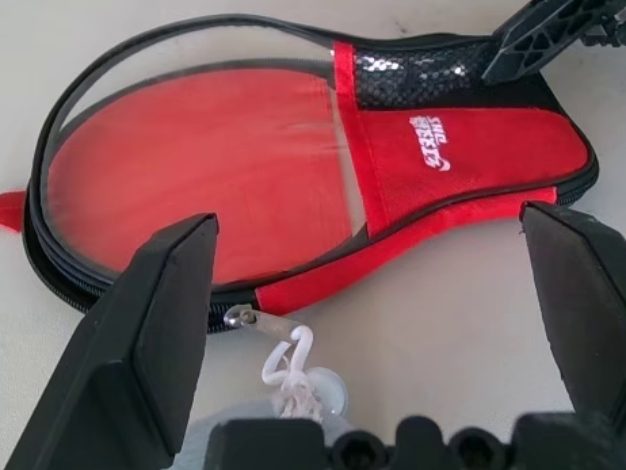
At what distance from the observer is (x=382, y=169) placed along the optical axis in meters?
0.27

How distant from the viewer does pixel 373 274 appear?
25.4 centimetres

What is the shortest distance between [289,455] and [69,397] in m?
0.03

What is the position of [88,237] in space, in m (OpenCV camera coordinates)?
(-0.112, 0.001, 0.271)

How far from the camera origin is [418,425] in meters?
0.07

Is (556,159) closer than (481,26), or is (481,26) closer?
(556,159)

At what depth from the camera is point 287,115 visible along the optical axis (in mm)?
307

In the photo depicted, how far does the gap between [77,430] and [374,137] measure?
0.24 m

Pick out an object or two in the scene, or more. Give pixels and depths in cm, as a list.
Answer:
- case (453, 157): 27.4 cm

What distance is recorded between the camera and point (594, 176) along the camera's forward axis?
0.27m

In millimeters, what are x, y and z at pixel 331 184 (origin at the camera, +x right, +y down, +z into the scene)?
(10, -27, 279)

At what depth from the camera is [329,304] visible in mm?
246

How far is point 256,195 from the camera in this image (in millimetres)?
279

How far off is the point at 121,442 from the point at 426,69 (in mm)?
258

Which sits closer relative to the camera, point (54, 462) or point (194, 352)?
point (54, 462)

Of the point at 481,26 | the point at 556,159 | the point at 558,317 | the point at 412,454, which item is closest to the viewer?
the point at 412,454

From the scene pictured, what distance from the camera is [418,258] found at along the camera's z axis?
259 millimetres

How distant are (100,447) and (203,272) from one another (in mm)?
47
